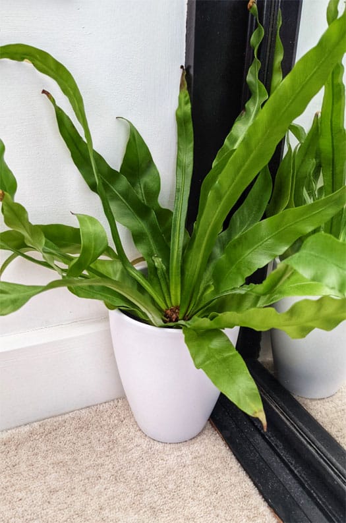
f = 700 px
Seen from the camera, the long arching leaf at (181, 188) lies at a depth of 75 centimetres.
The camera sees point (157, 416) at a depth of 75 centimetres.
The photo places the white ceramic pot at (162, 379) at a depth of 72 centimetres.
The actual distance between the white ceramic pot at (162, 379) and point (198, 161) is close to 25 centimetres.
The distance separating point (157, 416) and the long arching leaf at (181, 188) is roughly 25 centimetres.
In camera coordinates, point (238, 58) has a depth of 77 centimetres.
